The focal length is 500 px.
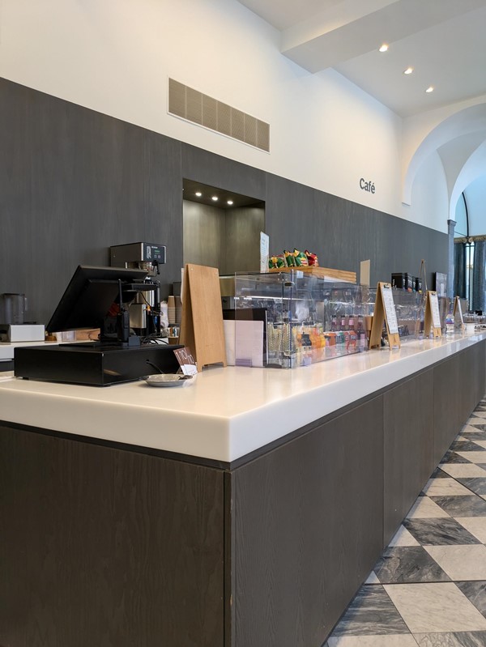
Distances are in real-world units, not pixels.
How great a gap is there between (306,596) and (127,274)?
106 centimetres

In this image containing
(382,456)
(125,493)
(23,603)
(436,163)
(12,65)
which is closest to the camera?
(125,493)

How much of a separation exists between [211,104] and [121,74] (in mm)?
1094

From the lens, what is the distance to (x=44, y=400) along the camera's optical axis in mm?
1261

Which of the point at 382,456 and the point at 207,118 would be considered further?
the point at 207,118

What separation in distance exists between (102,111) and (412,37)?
4276mm

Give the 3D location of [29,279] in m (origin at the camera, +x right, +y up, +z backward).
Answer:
(-1.48, 0.30, -3.47)

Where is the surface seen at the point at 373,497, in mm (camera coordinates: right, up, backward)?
(480, -638, -1836)

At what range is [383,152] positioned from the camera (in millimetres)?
8391

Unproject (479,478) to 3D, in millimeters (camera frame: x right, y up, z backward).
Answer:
(1492, -979, -3154)

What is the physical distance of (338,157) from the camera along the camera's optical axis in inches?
284

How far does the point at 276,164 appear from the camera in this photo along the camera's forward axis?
5.90 m

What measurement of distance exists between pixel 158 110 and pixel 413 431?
3523mm

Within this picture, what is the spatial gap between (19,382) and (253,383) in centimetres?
69

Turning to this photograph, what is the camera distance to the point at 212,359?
1859 mm

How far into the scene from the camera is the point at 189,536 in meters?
1.03

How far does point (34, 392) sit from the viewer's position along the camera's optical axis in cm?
129

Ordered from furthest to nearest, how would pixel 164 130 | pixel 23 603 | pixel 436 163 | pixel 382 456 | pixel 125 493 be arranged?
pixel 436 163
pixel 164 130
pixel 382 456
pixel 23 603
pixel 125 493

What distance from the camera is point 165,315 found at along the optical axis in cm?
433

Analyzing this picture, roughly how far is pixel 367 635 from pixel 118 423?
3.78 feet

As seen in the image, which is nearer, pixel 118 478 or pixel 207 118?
pixel 118 478

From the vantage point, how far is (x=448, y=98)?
809cm

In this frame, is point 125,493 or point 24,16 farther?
point 24,16
